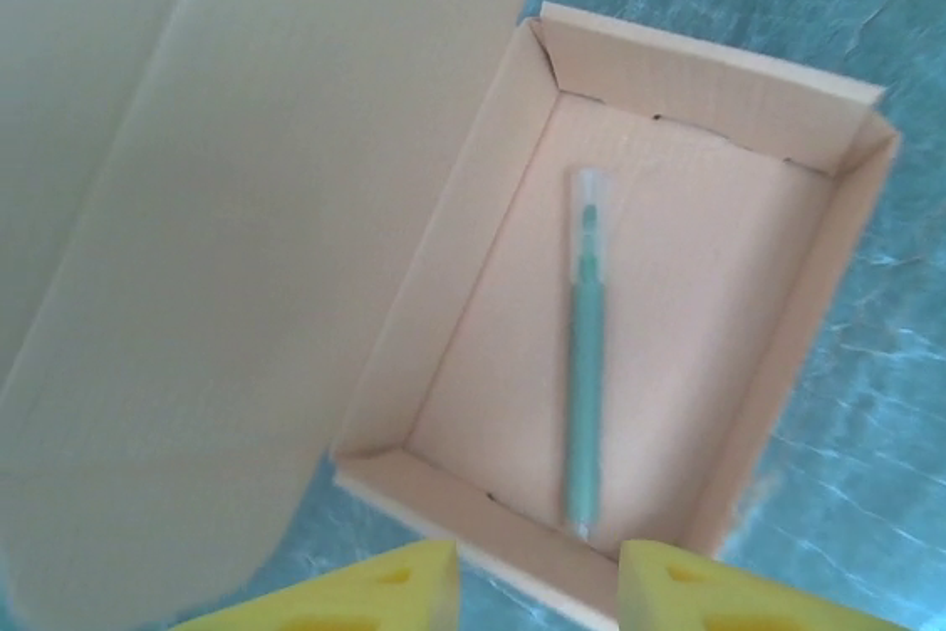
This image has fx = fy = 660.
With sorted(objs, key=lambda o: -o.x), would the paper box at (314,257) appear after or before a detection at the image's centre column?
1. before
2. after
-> 2
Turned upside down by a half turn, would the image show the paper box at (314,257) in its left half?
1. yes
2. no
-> 2
